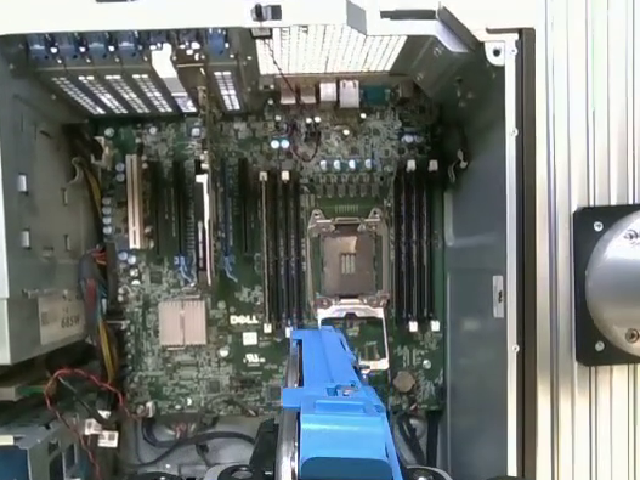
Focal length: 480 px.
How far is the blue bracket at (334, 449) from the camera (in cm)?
10.8
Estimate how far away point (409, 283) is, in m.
0.46
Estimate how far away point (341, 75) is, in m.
0.42
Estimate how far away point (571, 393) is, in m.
0.50
